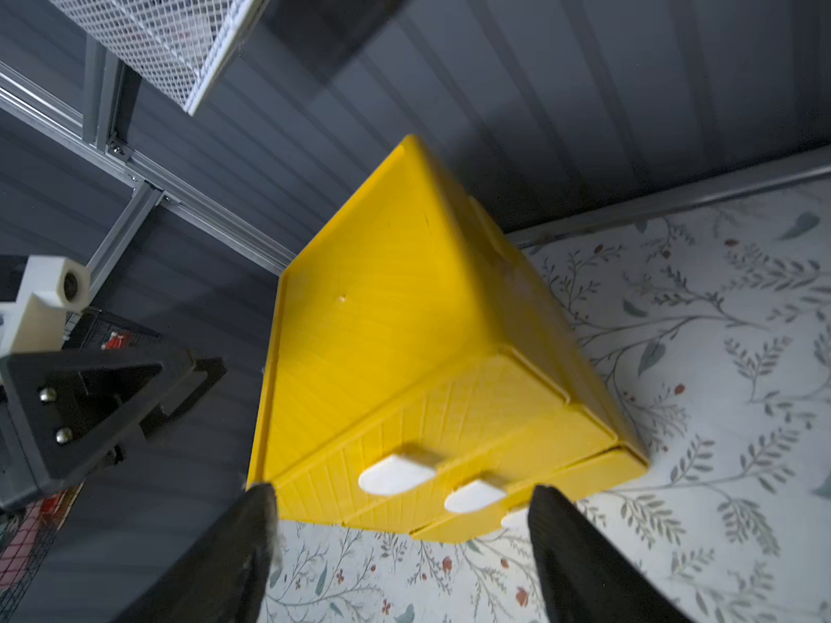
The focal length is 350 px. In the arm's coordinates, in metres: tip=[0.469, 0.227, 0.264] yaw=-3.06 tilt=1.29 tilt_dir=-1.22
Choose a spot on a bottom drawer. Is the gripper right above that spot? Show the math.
Bottom drawer: pixel (613, 468)
Going straight down, the gripper lands at: (661, 583)
Gap right in the picture ≈ 0.006 m (measured parallel to the ground, though from here the point appears left of the landing spot)
Gap up in the picture ≈ 0.057 m
Picture right, in the arm's axes = (cos(yaw), sin(yaw)) = (cos(-3.06), sin(-3.06)) = (-0.997, -0.082)
Picture up, in the arm's axes = (-sin(yaw), cos(yaw)) = (0.082, -0.997)
Move = gap right × picture right + gap up × picture up = 0.006 × (-0.997, -0.082) + 0.057 × (0.082, -0.997) = (-0.001, -0.057) m
Goal = tip + move = (0.469, 0.227) + (-0.001, -0.057) = (0.468, 0.170) m
Distance to move = √((-0.001)² + (-0.057)²) = 0.057 m
Lined up (within 0.02 m)? 0.057 ≥ 0.02, so no
